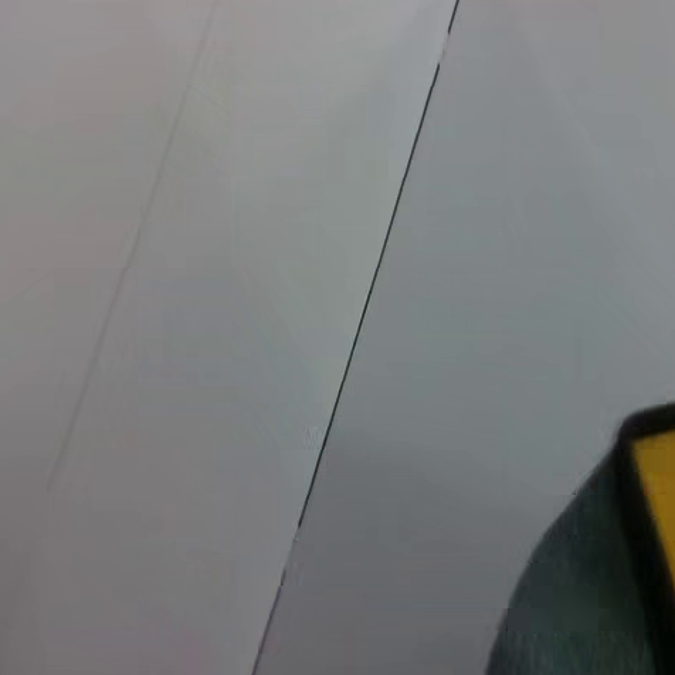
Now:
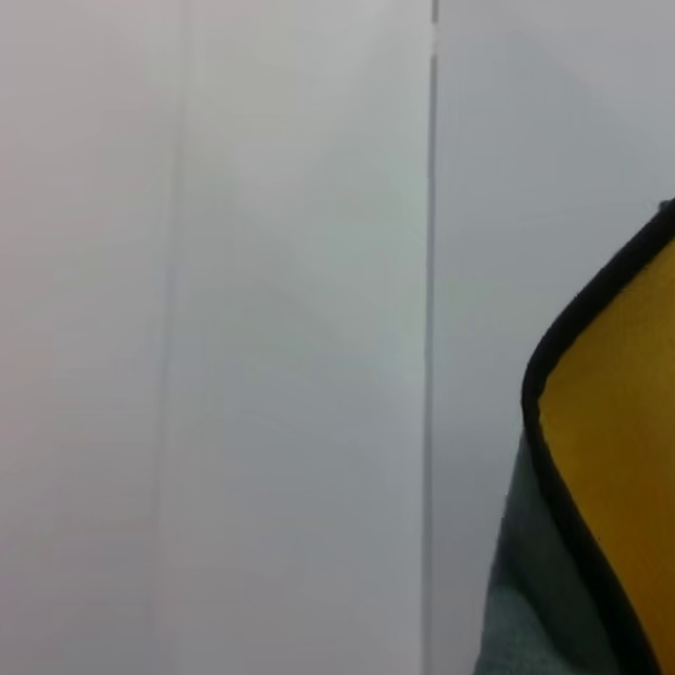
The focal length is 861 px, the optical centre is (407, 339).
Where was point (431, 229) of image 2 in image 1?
[386, 237]
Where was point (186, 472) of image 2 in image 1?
[101, 440]
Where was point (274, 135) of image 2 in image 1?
[264, 126]
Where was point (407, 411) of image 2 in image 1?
[319, 408]
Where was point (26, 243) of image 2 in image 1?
[4, 200]
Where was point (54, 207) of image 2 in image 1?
[39, 169]
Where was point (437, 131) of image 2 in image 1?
[416, 144]
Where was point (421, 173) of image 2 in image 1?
[391, 183]
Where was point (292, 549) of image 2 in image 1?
[181, 523]
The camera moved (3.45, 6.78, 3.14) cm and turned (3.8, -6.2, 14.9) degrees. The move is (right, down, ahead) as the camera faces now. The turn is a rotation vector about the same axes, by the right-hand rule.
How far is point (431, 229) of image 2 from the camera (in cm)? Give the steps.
Same point in image 1: (386, 237)
Lens distortion: small
Corrected for the turn = (386, 237) rotated by (-3.8, 6.2, -14.9) degrees = (460, 291)
Shift in y = 291 − 229 = 62 px
Pixels from centre = 291 − 339 = -48 px
Depth = (focal length × move down − pixels from centre × move ahead) ÷ shift = (861 × 6.78 − (-48) × 3.14) ÷ 62 = (5837.58 − (-150.72)) ÷ 62 = 5988.3 ÷ 62 = 96.6 cm
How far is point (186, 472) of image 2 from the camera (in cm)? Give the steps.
Same point in image 1: (101, 440)
Lens distortion: small
Corrected for the turn = (101, 440) rotated by (-3.8, 6.2, -14.9) degrees = (241, 556)
Shift in y = 556 − 472 = 84 px
Pixels from centre = 556 − 339 = 217 px
Depth = (focal length × move down − pixels from centre × move ahead) ÷ shift = (861 × 6.78 − 217 × 3.14) ÷ 84 = (5837.58 − 681.38) ÷ 84 = 5156.2 ÷ 84 = 61.4 cm
